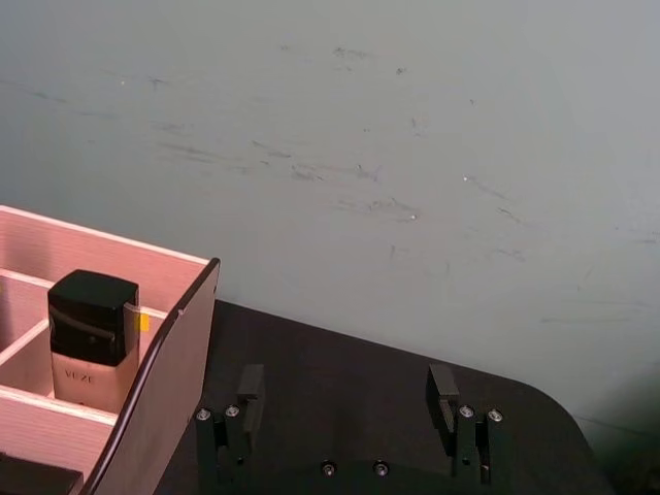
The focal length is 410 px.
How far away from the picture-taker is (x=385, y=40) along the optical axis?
1.157 feet

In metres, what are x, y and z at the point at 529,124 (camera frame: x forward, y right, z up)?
(0.368, 0.185, 0.113)

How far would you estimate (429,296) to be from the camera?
17.93 inches

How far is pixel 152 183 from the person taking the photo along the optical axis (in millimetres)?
436

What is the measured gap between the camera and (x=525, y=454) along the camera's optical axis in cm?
37.9

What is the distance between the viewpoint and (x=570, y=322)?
44.9cm

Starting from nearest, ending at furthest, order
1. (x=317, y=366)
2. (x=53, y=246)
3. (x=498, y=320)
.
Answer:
1. (x=53, y=246)
2. (x=317, y=366)
3. (x=498, y=320)

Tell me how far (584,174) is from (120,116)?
45.9cm

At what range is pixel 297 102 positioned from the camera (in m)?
0.384

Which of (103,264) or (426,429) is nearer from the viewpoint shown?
(103,264)

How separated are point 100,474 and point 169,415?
84 millimetres

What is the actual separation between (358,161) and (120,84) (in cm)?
24.6

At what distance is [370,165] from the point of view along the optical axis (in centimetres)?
40.2

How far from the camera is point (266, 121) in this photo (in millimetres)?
395

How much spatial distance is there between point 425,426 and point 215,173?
32.2 cm

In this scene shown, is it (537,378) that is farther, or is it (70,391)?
(537,378)

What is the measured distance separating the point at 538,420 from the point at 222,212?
400 mm

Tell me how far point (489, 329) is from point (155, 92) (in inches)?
17.22

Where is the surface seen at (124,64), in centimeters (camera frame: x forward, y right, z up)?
(38.8, -19.6, 17.7)

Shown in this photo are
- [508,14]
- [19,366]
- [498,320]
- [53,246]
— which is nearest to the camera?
[19,366]

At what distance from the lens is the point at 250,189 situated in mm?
427

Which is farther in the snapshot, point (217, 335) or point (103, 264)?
point (217, 335)

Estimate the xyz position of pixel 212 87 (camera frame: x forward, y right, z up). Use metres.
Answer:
(0.387, -0.109, 0.154)
